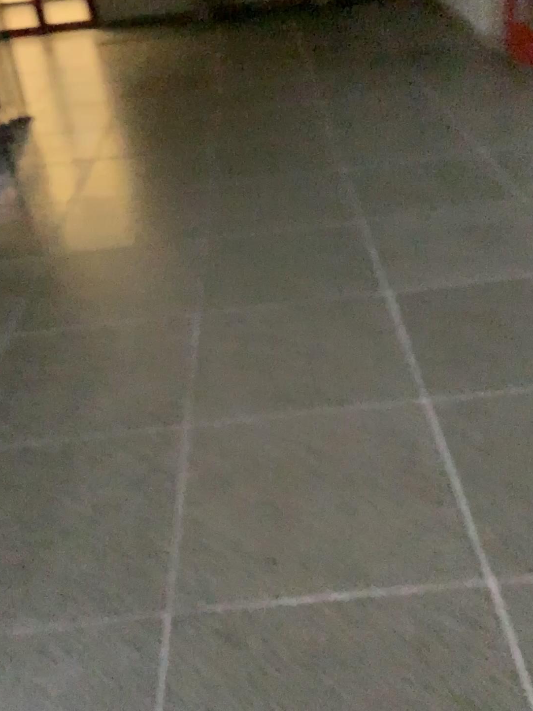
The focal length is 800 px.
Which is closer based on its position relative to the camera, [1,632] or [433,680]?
[433,680]

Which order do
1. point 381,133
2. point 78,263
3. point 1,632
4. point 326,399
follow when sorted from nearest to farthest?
point 1,632 → point 326,399 → point 78,263 → point 381,133

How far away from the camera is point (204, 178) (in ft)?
13.5

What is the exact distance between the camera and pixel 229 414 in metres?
2.31

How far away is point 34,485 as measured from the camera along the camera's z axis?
213 centimetres

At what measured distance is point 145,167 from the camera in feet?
14.2

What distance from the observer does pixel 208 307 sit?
2888mm

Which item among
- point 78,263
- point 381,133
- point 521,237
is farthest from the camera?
point 381,133

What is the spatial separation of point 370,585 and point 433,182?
2441mm

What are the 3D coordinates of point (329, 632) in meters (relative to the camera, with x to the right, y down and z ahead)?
(0.13, 0.56, 1.61)

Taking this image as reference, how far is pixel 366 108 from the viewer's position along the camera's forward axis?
191 inches

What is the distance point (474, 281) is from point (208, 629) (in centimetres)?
168

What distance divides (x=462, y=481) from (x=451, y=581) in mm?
325

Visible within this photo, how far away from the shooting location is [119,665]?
5.25ft

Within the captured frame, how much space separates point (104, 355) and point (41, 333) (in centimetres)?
33

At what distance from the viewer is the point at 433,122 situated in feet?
14.7

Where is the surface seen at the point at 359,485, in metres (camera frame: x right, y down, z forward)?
(0.23, 0.32, 1.99)

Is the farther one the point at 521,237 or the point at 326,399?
the point at 521,237

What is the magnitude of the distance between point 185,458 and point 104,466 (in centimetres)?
22

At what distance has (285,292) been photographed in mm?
2928

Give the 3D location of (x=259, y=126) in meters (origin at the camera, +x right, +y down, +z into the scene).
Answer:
(-0.04, -1.36, 4.76)

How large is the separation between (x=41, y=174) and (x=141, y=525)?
115 inches

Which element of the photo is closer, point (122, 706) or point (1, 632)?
point (122, 706)
